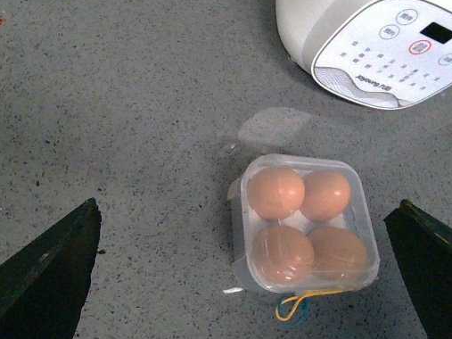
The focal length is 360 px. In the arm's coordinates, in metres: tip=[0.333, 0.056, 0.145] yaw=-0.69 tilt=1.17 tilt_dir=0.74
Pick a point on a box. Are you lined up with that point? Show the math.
Box: at (240, 214)
Where the gripper would land if it went straight down: (137, 318)
Gap right in the picture ≈ 0.065 m
Gap up in the picture ≈ 0.073 m
Picture right, in the arm's axes = (cos(yaw), sin(yaw)) = (cos(-0.69), sin(-0.69)) = (0.771, -0.637)
Picture up, in the arm's axes = (-sin(yaw), cos(yaw)) = (0.637, 0.771)
Move = gap right × picture right + gap up × picture up = 0.065 × (0.771, -0.637) + 0.073 × (0.637, 0.771) = (0.097, 0.015) m
New position = tip + move = (0.333, 0.056) + (0.097, 0.015) = (0.430, 0.071) m
Length of the move = √(0.097² + 0.015²) = 0.098 m
Lined up (within 0.02 m)? 0.098 ≥ 0.02, so no
